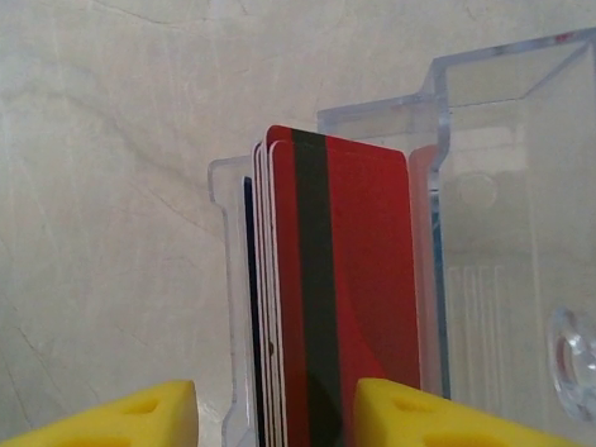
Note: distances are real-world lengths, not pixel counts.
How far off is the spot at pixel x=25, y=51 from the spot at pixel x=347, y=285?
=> Around 208 mm, point to point.
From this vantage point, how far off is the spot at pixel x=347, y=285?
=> 104 mm.
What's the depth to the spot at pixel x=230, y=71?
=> 194 mm or so.
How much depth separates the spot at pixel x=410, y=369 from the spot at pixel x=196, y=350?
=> Just about 83 mm.
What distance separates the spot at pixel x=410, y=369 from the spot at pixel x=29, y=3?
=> Estimated: 233 mm.
